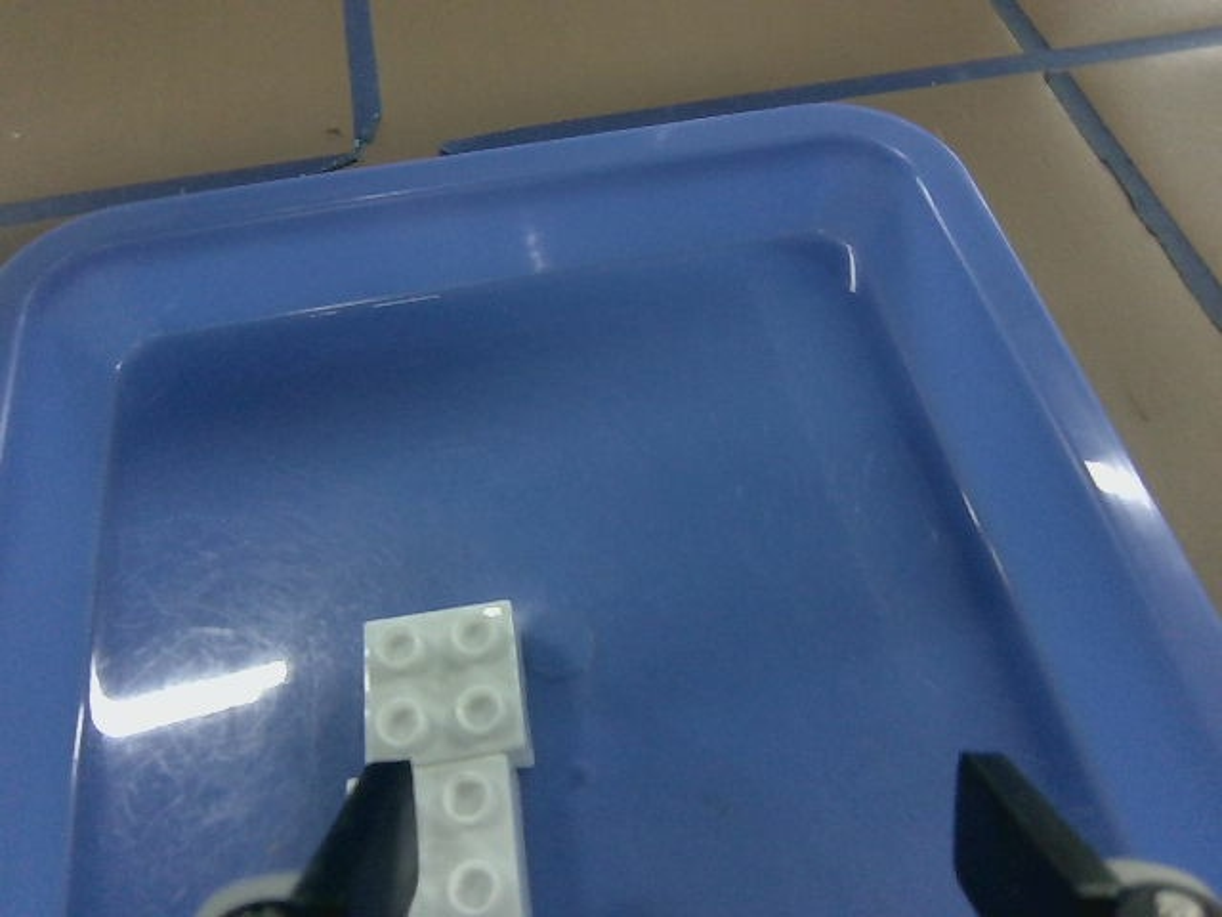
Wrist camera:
Teleop here, how wide is the block at <443, 669> so I can set the jaws? Measure in millimeters.
33
Depth estimate for the block at <443, 669>, please. Measure in millimeters.
188
